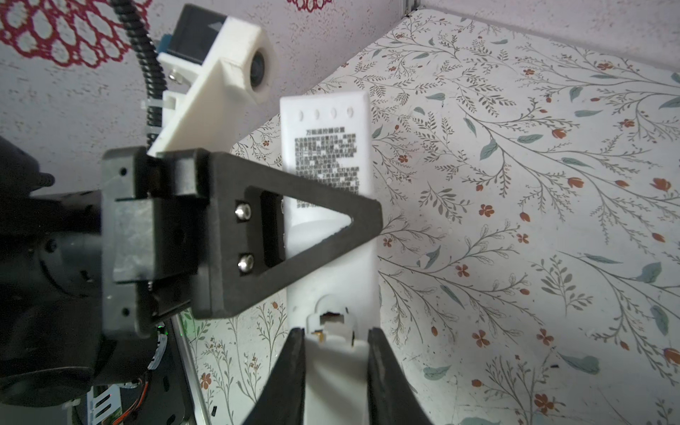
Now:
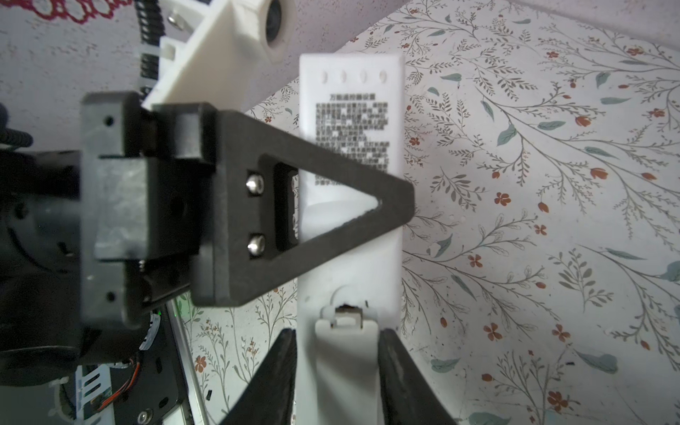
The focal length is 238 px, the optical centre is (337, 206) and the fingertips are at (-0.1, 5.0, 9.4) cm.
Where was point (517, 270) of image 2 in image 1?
[502, 278]
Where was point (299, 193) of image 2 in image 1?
[285, 215]
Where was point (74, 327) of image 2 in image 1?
[90, 347]
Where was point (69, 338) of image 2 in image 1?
[85, 358]
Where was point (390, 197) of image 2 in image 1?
[360, 215]
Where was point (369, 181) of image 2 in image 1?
[341, 202]
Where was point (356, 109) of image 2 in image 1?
[328, 141]
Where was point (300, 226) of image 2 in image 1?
[286, 244]
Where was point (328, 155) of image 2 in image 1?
[305, 182]
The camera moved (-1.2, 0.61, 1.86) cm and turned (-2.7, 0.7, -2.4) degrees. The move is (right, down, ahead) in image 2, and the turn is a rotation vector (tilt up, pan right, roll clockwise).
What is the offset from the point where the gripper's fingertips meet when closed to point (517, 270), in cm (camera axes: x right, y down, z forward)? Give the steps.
Same point in image 1: (502, 278)
Lens distortion: small
With the camera's turn undone = (502, 278) rotated by (2.7, -0.7, 2.4) degrees = (493, 272)
Disparity in x = 493 - 517 = -24 px
Pixels from centre = 493 - 337 = 156 px
Depth = (focal length × move right - pixels from centre × move ahead) / disparity = (238 × (-1.2) - 156 × 1.86) / (-24) = (-285.6 - 290.16) / (-24) = -575.76 / (-24) = 24.0 cm
Right of the camera ≈ 18.2 cm
Down from the camera ≈ 6.1 cm
Offset = (right, down, depth) - fingertips = (18.2, 6.1, 24.0) - (-0.1, 5.0, 9.4) = (18.3, 1.1, 14.6) cm
Between the fingers? no
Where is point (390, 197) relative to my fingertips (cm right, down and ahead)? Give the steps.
Same point in image 1: (360, 215)
Lens distortion: small
With the camera's turn undone = (360, 215) rotated by (2.7, -0.7, 2.4) degrees = (357, 205)
Disparity in x = 357 - 390 = -33 px
Pixels from centre = 357 - 337 = 20 px
Depth = (focal length × move right - pixels from centre × move ahead) / disparity = (238 × (-1.2) - 20 × 1.86) / (-33) = (-285.6 - 37.2) / (-33) = -322.8 / (-33) = 9.8 cm
Right of the camera = (x - centre x) × depth / focal length = (390 - 337) × 9.8 / 238 = 2.2 cm
Down from the camera = (y - centre y) × depth / focal length = (197 - 206) × 9.8 / 238 = -0.4 cm
Offset = (right, down, depth) - fingertips = (2.2, -0.4, 9.8) - (-0.1, 5.0, 9.4) = (2.3, -5.4, 0.4) cm
Between the fingers? no
